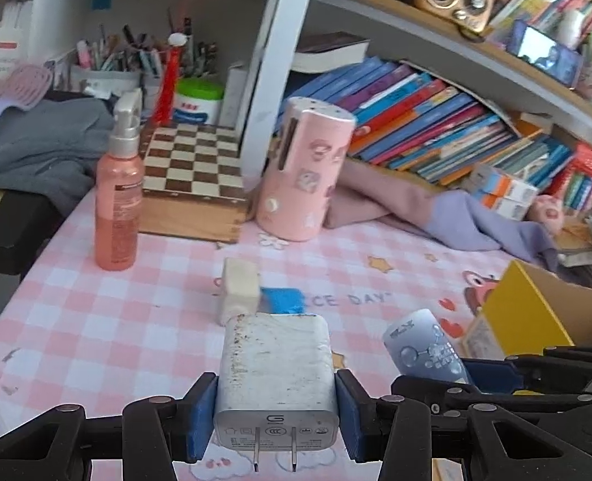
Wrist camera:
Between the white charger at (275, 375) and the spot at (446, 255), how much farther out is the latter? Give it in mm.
486 mm.
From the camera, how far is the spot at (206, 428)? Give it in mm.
106 mm.
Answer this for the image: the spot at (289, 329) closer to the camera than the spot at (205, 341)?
Yes.
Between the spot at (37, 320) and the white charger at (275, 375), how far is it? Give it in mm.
265 mm.
